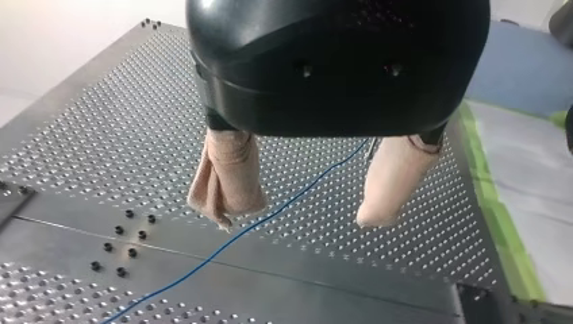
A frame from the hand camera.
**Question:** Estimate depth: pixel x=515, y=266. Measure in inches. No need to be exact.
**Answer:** Around 24 in.

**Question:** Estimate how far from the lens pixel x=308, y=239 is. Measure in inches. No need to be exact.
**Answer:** Around 23 in.

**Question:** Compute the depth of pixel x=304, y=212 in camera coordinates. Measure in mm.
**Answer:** Around 626 mm.

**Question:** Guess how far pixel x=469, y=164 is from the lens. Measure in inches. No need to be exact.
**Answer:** Around 33 in.

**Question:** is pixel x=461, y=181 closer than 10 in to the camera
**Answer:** No.

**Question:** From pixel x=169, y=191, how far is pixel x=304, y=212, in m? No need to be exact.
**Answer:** Around 0.20 m.

